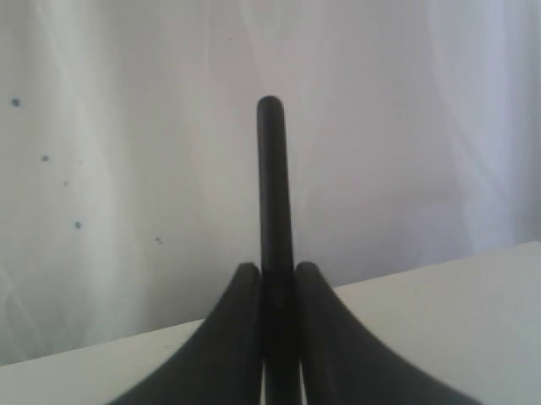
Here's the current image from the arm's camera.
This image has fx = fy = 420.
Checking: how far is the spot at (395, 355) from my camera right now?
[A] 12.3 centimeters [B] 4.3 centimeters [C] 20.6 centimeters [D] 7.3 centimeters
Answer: D
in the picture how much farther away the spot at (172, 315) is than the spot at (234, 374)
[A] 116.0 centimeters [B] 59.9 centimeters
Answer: B
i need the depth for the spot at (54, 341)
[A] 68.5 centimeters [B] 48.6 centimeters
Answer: A
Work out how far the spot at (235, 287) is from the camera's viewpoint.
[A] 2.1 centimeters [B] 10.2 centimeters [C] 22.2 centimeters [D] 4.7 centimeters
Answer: B
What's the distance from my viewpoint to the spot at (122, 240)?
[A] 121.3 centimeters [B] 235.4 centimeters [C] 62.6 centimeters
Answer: C
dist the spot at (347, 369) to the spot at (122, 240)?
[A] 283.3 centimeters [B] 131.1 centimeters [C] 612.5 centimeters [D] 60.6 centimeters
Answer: D
